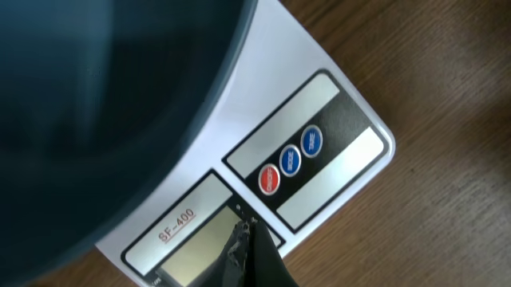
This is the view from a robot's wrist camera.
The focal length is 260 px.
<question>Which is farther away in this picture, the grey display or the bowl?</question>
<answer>the grey display</answer>
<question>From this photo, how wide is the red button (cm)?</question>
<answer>1.0 cm</answer>
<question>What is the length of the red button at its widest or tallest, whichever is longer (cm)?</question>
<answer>1.5 cm</answer>
